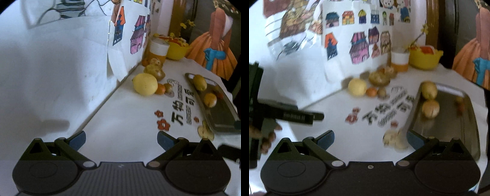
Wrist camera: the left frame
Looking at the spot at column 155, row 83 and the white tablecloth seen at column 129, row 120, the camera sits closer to the white tablecloth seen at column 129, row 120.
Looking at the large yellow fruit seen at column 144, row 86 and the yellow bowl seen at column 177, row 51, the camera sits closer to the large yellow fruit.
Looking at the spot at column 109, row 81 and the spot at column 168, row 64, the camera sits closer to the spot at column 109, row 81.
